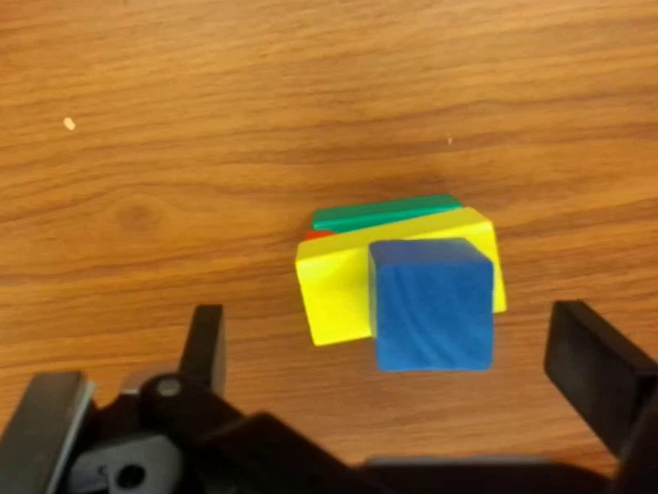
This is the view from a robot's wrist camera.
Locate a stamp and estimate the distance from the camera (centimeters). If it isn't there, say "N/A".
N/A
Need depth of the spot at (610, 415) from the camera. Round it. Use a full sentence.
The spot at (610, 415) is at a depth of 14 cm.
